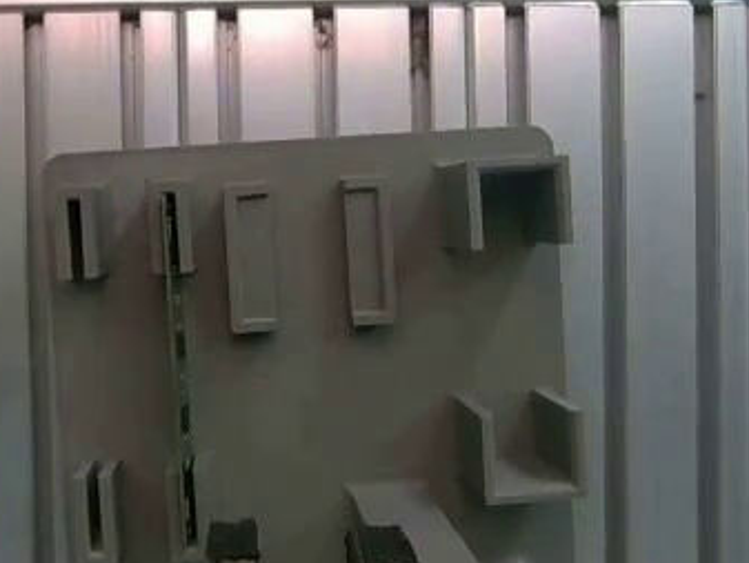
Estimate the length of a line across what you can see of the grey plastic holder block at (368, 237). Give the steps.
True span ≈ 5.7 cm
Opposite edges: (365, 179), (374, 326)
Apparent span = √((374 - 365)² + (326 - 179)²) = 147 px
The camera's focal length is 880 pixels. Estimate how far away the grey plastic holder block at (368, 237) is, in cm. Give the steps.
Depth = focal length × true span / apparent span = 880 × 5.7 / 147 = 34.1 cm
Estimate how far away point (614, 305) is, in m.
0.367
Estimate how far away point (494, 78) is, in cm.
36.4
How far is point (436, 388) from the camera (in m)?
0.357
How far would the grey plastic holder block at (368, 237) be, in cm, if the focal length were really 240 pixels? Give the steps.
Depth = focal length × true span / apparent span = 240 × 5.7 / 147 = 9.3 cm
